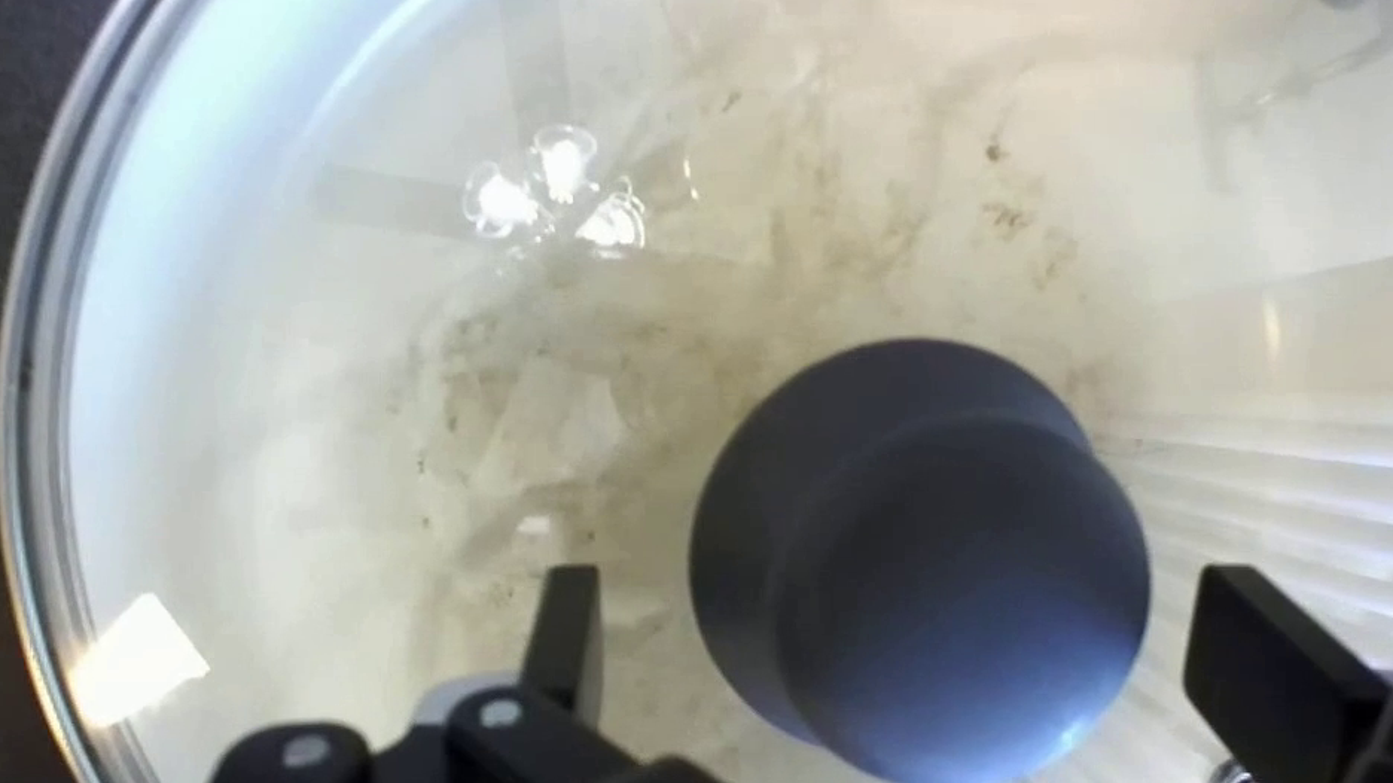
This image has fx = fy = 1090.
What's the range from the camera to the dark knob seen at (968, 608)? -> 141mm.
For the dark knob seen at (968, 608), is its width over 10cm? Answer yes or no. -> No
